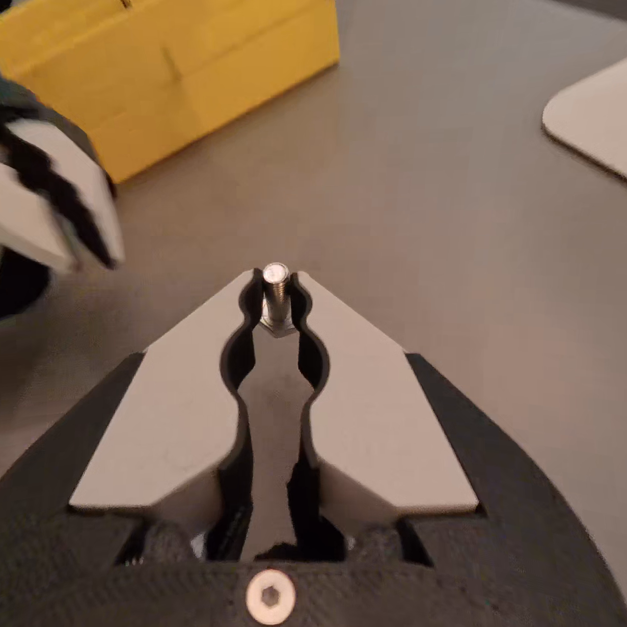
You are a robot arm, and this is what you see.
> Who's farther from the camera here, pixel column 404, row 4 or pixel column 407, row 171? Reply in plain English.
Of pixel column 404, row 4 and pixel column 407, row 171, the one sitting further away is pixel column 404, row 4.
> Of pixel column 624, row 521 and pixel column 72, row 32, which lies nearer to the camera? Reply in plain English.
Weighing pixel column 624, row 521 against pixel column 72, row 32 for camera distance, the nearer is pixel column 624, row 521.
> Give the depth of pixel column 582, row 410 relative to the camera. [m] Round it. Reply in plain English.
Relative to the camera, pixel column 582, row 410 sits at a depth of 0.16 meters.
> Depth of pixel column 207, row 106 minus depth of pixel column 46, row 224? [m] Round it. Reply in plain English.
In this image, pixel column 207, row 106 is behind pixel column 46, row 224 by roughly 0.19 meters.
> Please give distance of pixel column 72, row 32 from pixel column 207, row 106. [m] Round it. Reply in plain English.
The 3D distance between pixel column 72, row 32 and pixel column 207, row 106 comes to 0.21 meters.
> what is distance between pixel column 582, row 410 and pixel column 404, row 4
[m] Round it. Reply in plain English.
The estimated distance from pixel column 404, row 4 to pixel column 582, row 410 is 0.39 meters.
